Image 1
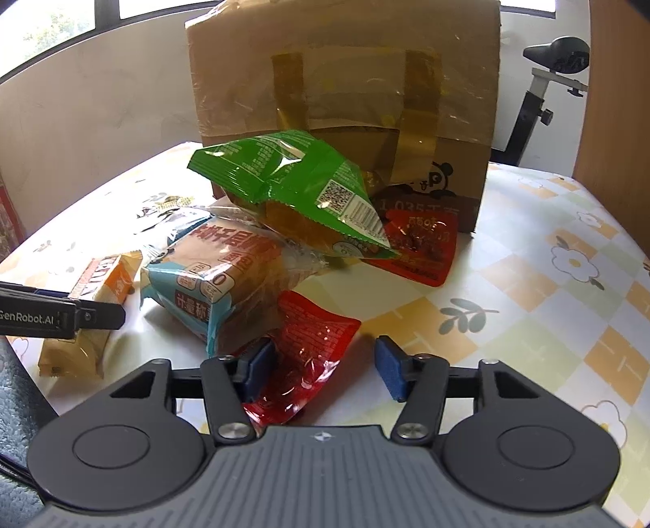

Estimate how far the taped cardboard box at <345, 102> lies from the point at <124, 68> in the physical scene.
approximately 1141mm
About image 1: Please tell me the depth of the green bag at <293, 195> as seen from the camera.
approximately 160mm
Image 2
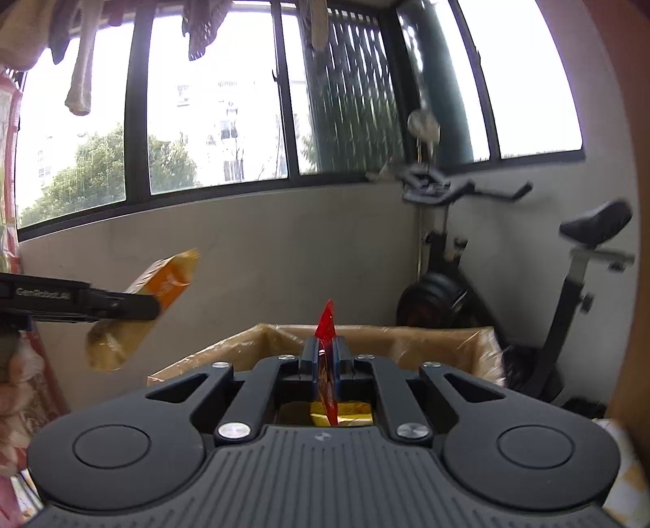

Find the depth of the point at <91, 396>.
approximately 976mm
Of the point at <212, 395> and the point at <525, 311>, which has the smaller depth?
the point at <212, 395>
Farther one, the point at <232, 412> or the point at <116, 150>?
the point at <116, 150>
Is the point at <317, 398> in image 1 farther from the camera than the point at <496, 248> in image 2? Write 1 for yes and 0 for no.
0
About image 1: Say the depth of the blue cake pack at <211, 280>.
approximately 151mm
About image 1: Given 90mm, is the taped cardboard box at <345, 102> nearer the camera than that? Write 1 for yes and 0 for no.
0
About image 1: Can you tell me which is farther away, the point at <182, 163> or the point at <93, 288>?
the point at <182, 163>
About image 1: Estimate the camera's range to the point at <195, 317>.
approximately 158mm
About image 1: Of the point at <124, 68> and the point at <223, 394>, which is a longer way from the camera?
the point at <124, 68>
